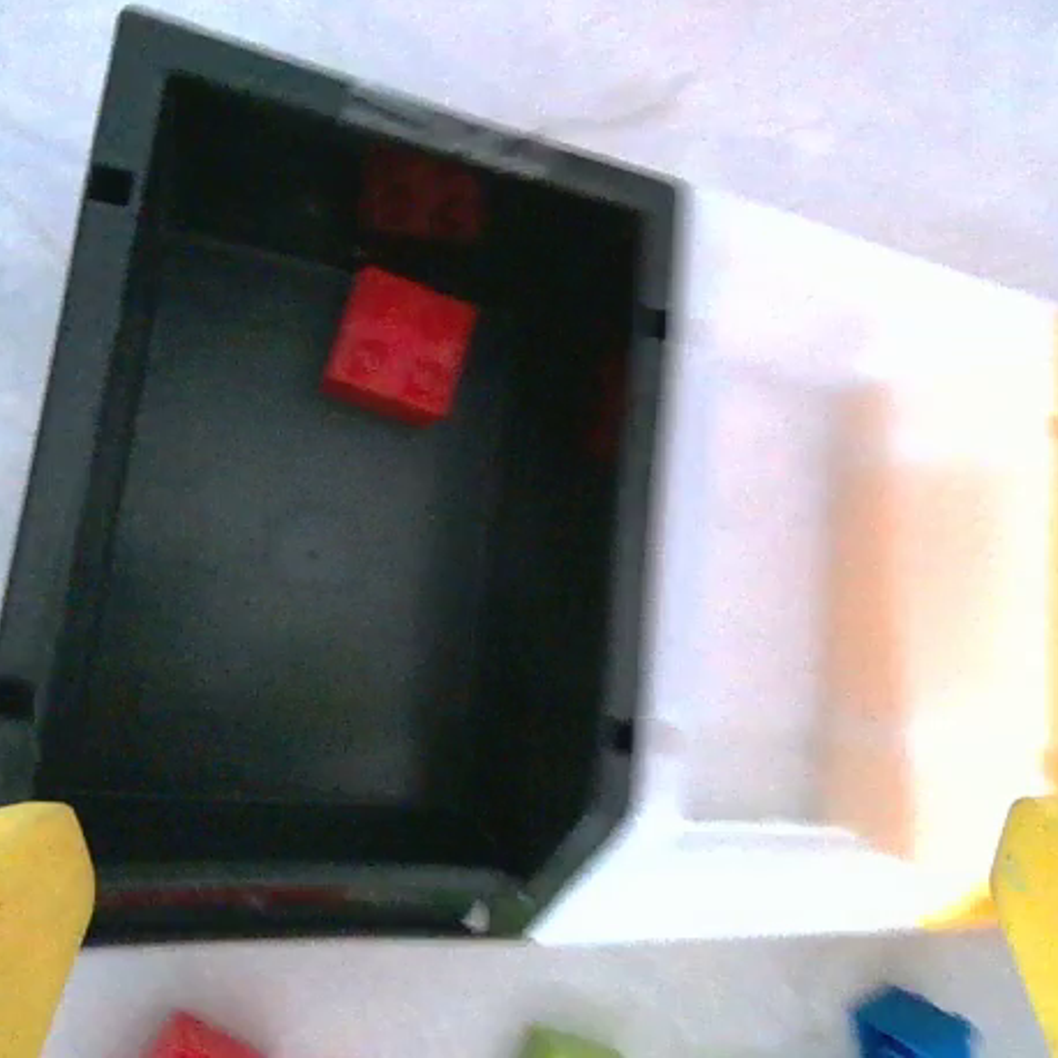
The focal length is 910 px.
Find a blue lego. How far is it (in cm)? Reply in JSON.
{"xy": [897, 1024], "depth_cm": 28.9}
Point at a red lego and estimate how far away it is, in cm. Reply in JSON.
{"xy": [398, 352], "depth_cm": 23.6}
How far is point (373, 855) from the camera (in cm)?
20.6
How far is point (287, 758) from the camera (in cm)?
23.3
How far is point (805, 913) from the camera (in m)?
0.248
